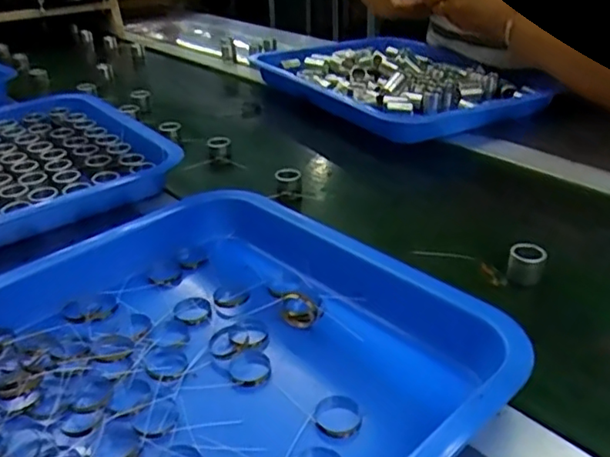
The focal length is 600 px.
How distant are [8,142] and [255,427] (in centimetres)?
45.5

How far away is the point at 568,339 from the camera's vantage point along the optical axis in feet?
1.271

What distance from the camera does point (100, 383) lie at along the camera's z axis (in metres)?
0.349

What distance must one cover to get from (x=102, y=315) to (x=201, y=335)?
0.072 m

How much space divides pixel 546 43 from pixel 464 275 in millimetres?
424

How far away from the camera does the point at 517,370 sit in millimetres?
313

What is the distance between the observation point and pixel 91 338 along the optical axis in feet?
1.267

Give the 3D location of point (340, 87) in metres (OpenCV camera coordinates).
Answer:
(0.045, -0.183, 0.781)

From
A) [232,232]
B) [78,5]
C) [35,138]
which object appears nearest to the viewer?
[232,232]

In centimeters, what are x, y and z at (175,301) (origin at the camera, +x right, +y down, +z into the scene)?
(-9.0, 5.1, 41.8)

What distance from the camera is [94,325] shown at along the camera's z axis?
1.312 feet

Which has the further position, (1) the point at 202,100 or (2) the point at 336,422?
(1) the point at 202,100

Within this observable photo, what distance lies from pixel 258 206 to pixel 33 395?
0.698 feet

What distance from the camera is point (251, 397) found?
34.7 centimetres

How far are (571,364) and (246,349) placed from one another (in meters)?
0.199

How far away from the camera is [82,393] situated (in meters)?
0.338

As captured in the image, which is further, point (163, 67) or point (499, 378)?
point (163, 67)

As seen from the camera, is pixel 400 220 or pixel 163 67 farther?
pixel 163 67

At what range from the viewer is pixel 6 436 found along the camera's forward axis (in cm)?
32.1

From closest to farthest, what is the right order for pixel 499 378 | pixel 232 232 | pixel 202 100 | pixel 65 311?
pixel 499 378 < pixel 65 311 < pixel 232 232 < pixel 202 100

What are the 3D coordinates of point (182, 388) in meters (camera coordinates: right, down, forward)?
(-0.071, 0.093, 0.348)

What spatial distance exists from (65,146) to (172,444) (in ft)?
1.304

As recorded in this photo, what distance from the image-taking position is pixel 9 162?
0.586 meters
